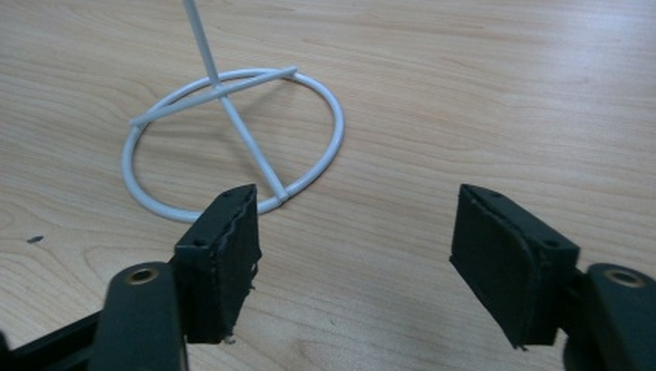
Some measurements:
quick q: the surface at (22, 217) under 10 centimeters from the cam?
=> no
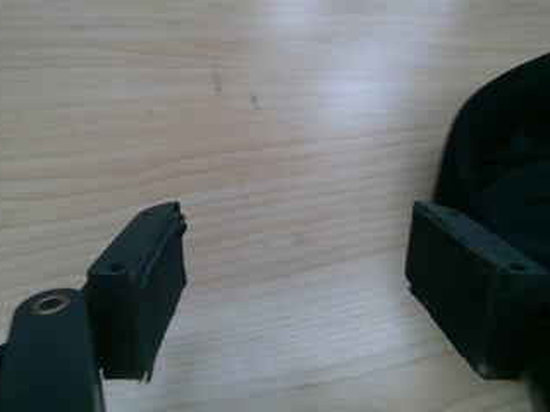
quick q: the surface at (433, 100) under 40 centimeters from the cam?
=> yes
